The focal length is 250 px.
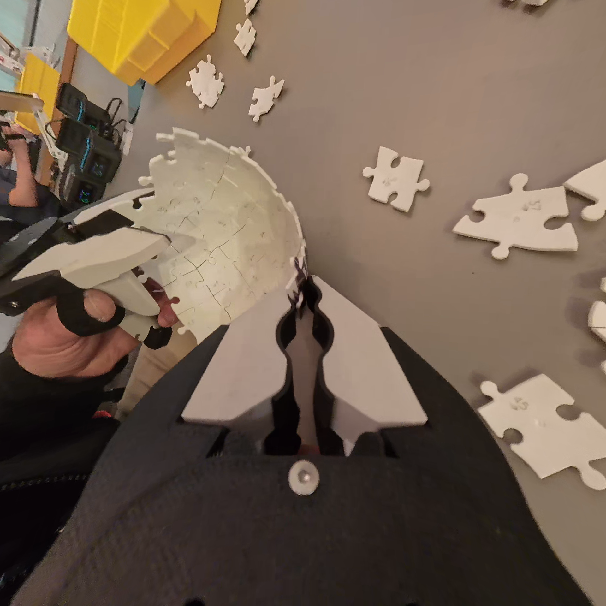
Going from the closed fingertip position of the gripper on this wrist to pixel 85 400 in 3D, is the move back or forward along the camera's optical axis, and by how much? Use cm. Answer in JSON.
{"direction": "forward", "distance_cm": 9.5}

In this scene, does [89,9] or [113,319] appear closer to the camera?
[113,319]

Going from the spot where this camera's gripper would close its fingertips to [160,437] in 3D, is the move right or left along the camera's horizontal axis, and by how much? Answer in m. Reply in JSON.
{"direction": "left", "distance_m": 0.034}

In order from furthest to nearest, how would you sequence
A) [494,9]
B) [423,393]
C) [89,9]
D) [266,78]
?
[89,9] > [266,78] > [494,9] > [423,393]

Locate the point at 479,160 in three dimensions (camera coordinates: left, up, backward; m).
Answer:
(-0.081, 0.065, -0.116)

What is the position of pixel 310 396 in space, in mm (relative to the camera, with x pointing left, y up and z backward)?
(-4, -58, -158)

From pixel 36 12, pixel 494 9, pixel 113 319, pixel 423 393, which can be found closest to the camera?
pixel 423 393

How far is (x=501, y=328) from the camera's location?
4.09 inches

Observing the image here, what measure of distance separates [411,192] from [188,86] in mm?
358

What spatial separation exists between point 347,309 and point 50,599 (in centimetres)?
9.7

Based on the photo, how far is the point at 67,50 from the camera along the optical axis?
1.148 meters

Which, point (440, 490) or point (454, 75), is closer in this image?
point (440, 490)

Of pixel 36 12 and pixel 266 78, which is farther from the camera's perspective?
pixel 36 12

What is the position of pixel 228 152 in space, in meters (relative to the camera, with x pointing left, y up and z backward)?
(0.036, 0.074, -0.125)

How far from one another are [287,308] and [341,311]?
0.072ft

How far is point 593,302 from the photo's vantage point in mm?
89

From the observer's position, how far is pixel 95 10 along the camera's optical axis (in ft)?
1.153

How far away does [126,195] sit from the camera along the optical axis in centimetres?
17.9

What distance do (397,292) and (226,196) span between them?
11.3cm

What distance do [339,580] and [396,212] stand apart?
142 mm

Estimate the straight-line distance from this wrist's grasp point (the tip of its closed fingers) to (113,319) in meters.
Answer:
0.130

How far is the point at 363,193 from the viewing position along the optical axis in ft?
0.496

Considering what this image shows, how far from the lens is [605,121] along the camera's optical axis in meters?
0.092

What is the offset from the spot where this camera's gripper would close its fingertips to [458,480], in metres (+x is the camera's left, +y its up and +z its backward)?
(-0.032, -0.052, 0.099)

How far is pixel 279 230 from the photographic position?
5.77 inches

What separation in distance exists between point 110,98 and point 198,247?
79.5 cm

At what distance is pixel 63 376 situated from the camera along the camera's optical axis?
0.682 ft
